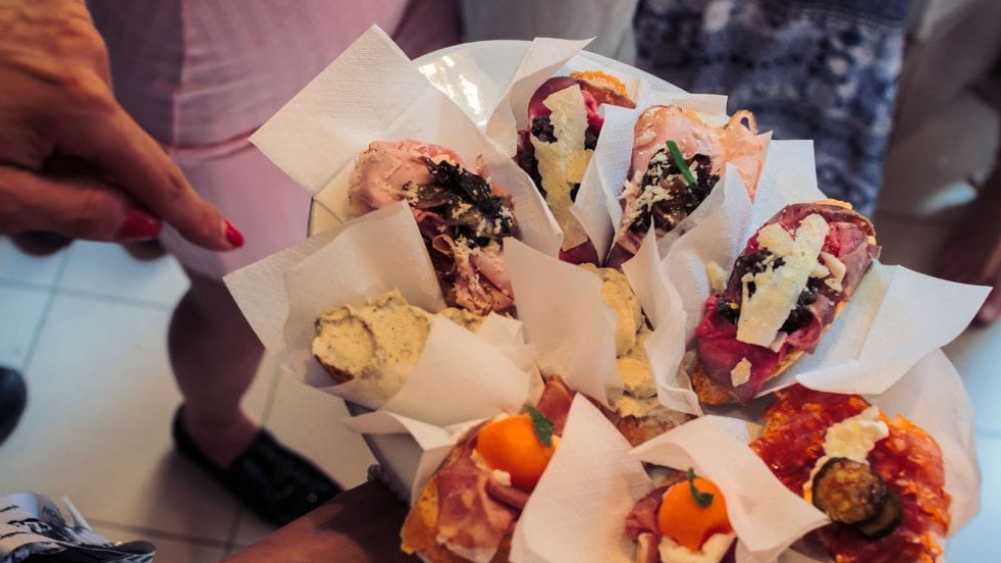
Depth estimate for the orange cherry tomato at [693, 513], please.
0.629 m, roughly.
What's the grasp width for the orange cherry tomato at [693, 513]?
Roughly 0.030 m.
